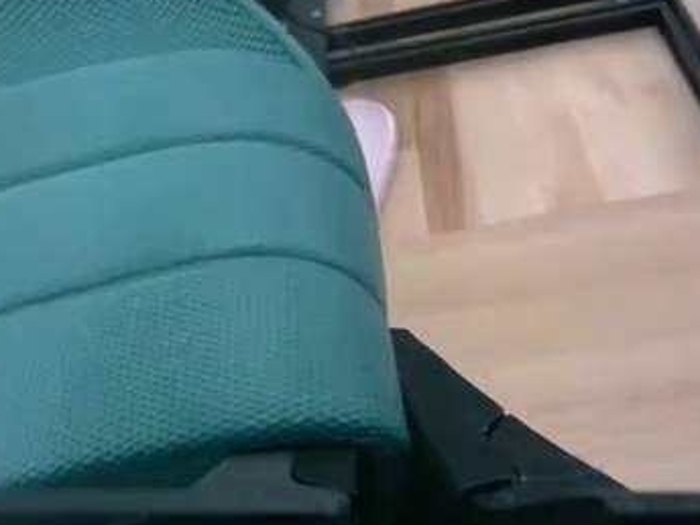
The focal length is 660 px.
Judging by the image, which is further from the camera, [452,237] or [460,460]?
[452,237]

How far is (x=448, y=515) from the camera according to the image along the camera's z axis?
6.6 cm

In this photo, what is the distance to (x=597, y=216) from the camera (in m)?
0.32

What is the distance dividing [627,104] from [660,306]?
324 mm

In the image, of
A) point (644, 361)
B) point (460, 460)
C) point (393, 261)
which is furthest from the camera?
point (393, 261)

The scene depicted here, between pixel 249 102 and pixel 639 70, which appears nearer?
pixel 249 102

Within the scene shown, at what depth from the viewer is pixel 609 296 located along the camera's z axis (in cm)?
29.5

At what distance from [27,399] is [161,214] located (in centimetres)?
2.8

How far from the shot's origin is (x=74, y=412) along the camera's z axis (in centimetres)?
7.1

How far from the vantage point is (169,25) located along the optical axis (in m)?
0.10

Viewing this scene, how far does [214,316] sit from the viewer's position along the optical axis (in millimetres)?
77

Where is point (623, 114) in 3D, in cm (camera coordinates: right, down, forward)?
(22.3, -12.1, 55.2)

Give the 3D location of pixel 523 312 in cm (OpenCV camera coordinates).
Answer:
(7.6, 2.2, 29.8)

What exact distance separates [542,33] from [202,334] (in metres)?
0.62

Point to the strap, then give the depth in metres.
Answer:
(88,361), 0.074 metres

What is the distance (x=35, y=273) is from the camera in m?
0.08

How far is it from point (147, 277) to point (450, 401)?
0.129ft

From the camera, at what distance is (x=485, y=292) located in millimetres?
307
